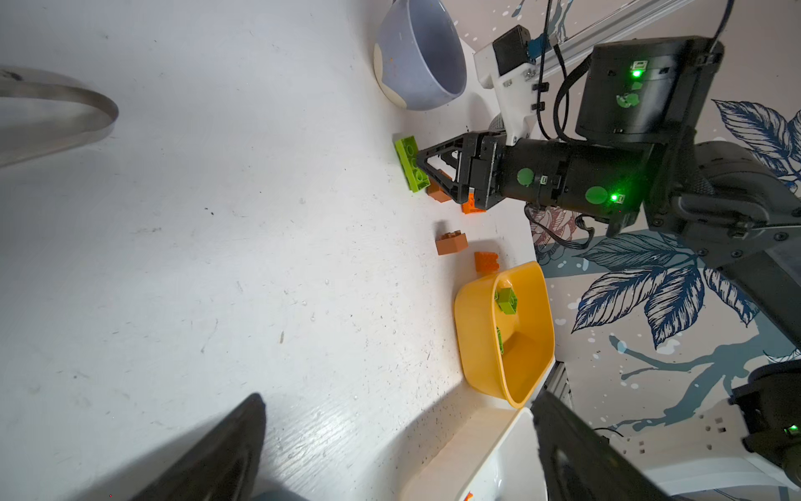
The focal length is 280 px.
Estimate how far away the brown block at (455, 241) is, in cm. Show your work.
Actual span ~ 4.2 cm
Opposite edges: (436, 246), (466, 239)
Span in the image = sqrt((466 - 436)**2 + (246 - 239)**2) = 31 px
Depth = focal length * actual span / span in the image = 280 * 4.2 / 31 = 37.9 cm
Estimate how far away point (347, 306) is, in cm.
26.5
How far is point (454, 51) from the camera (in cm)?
36.3
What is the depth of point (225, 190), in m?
0.203
